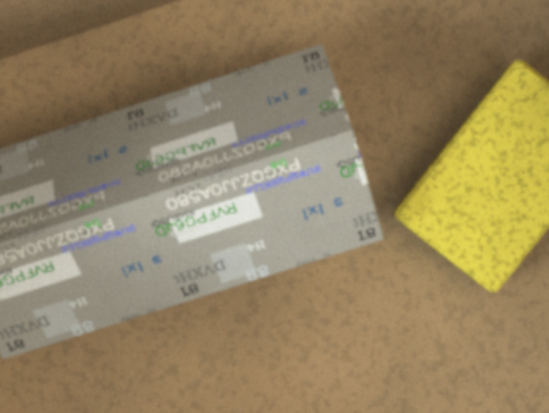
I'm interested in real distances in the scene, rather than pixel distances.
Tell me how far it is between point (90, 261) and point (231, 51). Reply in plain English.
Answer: The direct distance between point (90, 261) and point (231, 51) works out to 143 millimeters.
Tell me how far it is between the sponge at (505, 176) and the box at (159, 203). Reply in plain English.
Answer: The direct distance between the sponge at (505, 176) and the box at (159, 203) works out to 173 millimeters.
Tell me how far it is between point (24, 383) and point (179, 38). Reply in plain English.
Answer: The direct distance between point (24, 383) and point (179, 38) works out to 195 millimeters.
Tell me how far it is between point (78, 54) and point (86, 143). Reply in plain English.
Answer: The direct distance between point (78, 54) and point (86, 143) works out to 75 millimeters.
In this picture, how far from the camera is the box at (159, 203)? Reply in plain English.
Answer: Seen from the camera, the box at (159, 203) lies at a depth of 623 millimeters.
